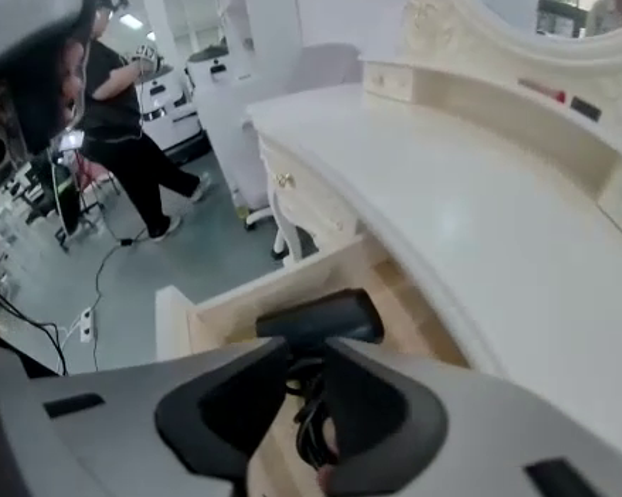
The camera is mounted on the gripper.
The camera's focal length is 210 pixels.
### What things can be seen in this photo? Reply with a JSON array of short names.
["dressing table", "mirror", "open drawer", "black object with a cord", "gripper", "person", "power strip", "cables"]

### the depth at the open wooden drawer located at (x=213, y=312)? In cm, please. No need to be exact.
20cm

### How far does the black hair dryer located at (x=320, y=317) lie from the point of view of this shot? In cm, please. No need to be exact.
20cm

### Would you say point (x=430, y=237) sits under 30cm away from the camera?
yes

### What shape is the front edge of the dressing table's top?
Curved.

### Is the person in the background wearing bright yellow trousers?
No, the trousers are black.

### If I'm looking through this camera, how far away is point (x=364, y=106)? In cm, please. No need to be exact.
40cm

